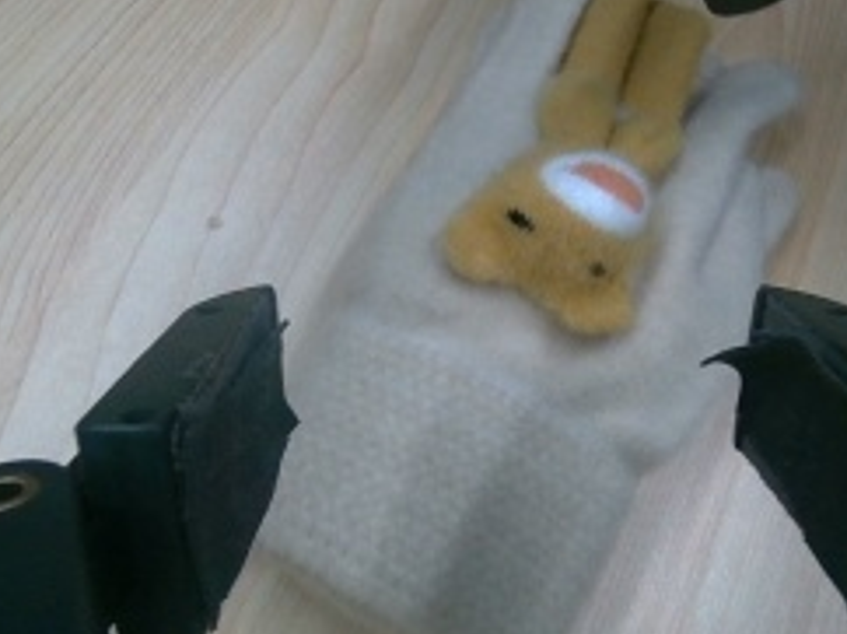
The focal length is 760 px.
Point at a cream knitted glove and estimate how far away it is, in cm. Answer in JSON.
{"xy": [484, 432], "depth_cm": 14.5}
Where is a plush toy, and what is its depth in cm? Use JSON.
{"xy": [547, 236], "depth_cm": 14.8}
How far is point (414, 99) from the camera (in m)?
0.23
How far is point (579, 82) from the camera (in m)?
0.19
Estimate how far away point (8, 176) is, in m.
0.20
